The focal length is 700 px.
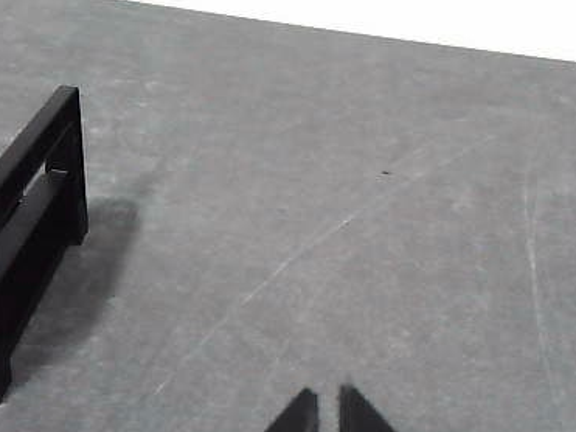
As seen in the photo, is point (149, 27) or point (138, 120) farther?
point (149, 27)

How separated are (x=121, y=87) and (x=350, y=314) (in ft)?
0.935

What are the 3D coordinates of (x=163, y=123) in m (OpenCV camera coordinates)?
(-0.085, -0.063, 0.487)

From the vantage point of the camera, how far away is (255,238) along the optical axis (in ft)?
1.241

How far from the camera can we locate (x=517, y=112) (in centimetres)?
58.1

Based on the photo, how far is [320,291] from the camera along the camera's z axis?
0.345 m

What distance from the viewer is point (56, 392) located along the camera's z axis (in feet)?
0.902

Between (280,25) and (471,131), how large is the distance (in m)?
0.259

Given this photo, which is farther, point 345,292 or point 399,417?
point 345,292

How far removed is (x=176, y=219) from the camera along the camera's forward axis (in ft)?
1.270

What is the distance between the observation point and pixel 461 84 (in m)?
0.622

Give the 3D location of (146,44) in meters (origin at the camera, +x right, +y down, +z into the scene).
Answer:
(-0.120, -0.146, 0.612)

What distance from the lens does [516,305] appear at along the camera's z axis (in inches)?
13.82

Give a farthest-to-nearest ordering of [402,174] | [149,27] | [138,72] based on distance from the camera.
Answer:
1. [149,27]
2. [138,72]
3. [402,174]

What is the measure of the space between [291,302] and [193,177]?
12.7 centimetres

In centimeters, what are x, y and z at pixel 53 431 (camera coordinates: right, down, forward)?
(-8.5, 7.9, 25.9)

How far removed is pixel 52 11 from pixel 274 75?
0.222 meters

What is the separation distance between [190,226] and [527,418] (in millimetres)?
197

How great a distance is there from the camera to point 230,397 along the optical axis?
281 mm

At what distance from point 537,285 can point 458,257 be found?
44 millimetres

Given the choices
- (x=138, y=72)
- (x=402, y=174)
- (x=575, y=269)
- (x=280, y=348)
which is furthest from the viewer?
(x=138, y=72)

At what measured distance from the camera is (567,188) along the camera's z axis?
47.0 cm

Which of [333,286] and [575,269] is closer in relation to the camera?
[333,286]
